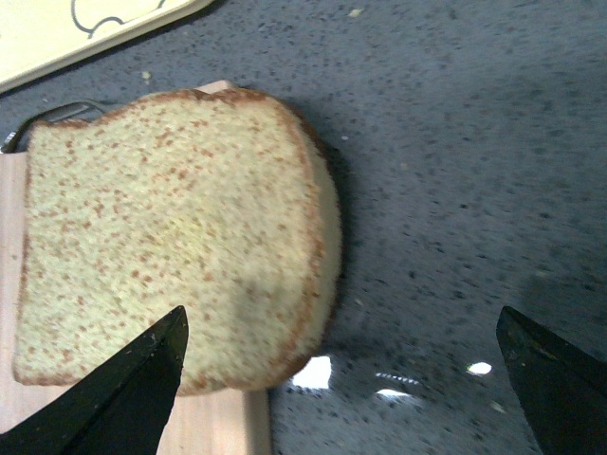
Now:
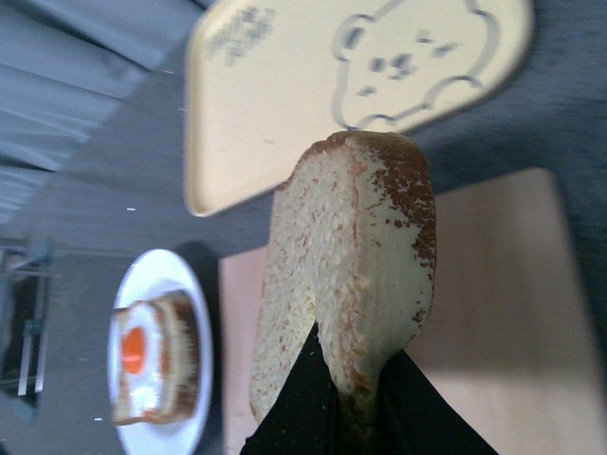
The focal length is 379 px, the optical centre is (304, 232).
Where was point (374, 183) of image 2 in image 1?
moved
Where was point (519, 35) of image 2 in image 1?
out of view
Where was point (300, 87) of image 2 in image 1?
out of view
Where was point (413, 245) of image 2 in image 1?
moved
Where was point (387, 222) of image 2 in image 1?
moved
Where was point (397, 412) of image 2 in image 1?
on the gripper
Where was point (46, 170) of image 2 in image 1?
out of view
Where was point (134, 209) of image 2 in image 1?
out of view
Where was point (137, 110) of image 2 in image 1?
out of view
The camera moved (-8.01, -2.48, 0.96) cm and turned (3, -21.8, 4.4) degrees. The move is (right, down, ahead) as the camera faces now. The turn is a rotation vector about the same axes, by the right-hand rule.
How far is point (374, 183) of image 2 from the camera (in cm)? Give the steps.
In image 1: it moved, so can't triangulate
Depth ≈ 7.4 cm
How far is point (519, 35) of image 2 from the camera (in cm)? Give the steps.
In image 1: out of view, so can't triangulate
Depth ≈ 17.2 cm
